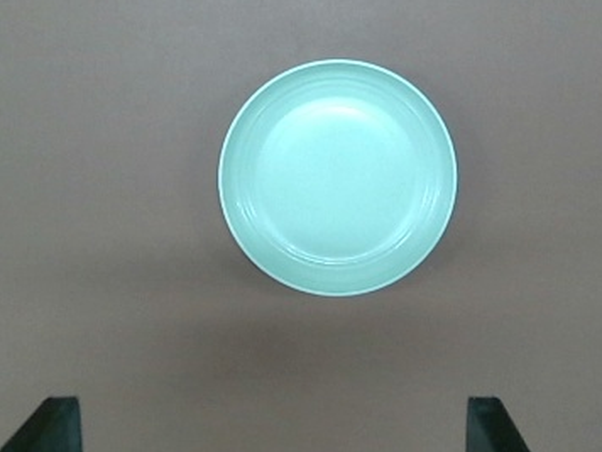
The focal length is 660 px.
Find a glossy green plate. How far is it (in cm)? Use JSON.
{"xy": [339, 168], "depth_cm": 56.2}
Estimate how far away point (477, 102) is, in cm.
56.6
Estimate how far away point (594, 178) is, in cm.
57.4
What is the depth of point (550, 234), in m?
0.577
